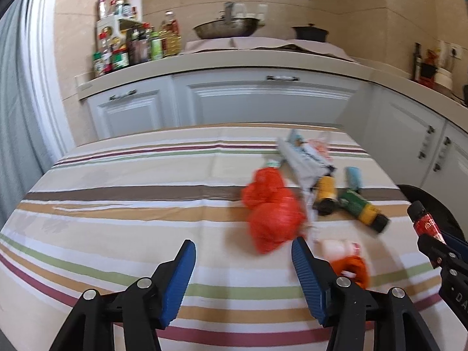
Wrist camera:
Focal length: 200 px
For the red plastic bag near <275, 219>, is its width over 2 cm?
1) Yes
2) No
1

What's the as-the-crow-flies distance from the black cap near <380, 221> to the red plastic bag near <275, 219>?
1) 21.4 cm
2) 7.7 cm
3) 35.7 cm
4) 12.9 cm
4

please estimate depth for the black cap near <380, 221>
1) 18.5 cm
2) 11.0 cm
1

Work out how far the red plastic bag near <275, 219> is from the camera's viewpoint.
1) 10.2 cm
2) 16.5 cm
2

